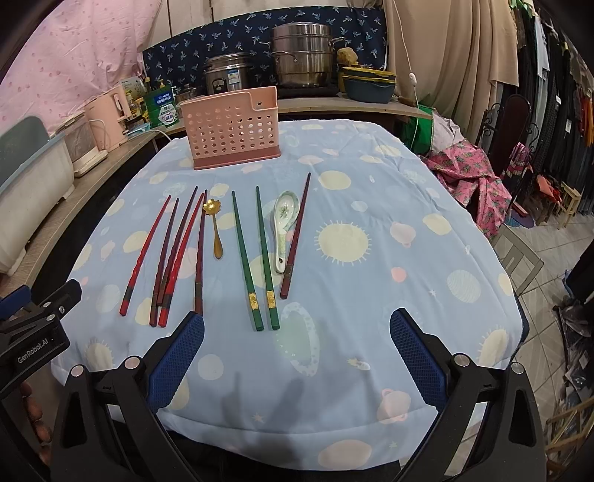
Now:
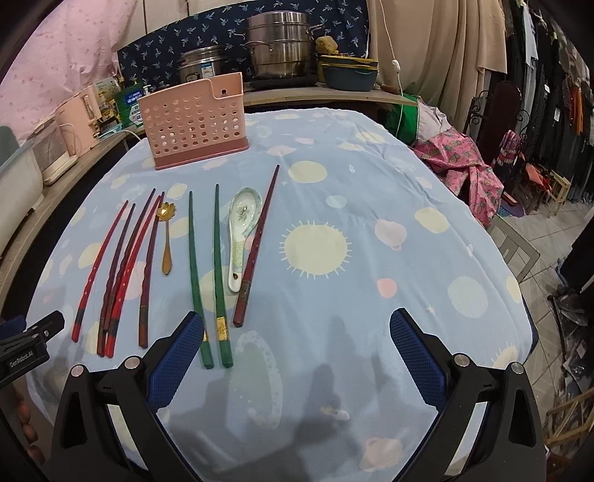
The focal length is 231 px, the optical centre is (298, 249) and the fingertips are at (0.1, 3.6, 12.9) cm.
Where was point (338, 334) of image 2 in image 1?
[361, 307]
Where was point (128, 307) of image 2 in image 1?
[181, 284]
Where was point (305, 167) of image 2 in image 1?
[332, 176]
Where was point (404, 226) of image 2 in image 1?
[414, 228]
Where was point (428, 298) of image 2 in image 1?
[431, 284]
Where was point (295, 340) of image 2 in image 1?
[329, 310]
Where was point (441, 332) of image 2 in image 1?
[440, 310]
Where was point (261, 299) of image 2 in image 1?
[301, 278]
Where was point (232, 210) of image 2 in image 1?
[276, 209]
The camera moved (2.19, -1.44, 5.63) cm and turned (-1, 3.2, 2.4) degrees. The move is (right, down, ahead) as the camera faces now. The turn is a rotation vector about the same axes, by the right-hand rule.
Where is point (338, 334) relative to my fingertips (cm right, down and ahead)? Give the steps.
Match in image 1: (361, 307)
Lens distortion: too large to triangulate
Depth ≈ 16.2 cm
Right of the camera ≈ 3.0 cm
Down from the camera ≈ 6.3 cm
Offset = (right, down, depth) - fingertips = (3.0, 6.3, 16.2) - (0.1, 3.6, 12.9) = (2.9, 2.7, 3.3) cm
If I closed now, would that point be between the fingertips? no
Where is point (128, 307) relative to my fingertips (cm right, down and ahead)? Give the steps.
Match in image 1: (181, 284)
Lens distortion: too large to triangulate
Depth ≈ 17.6 cm
Right of the camera ≈ -16.8 cm
Down from the camera ≈ 5.7 cm
Offset = (right, down, depth) - fingertips = (-16.8, 5.7, 17.6) - (0.1, 3.6, 12.9) = (-16.9, 2.1, 4.7) cm
If I closed now, would that point be between the fingertips? no
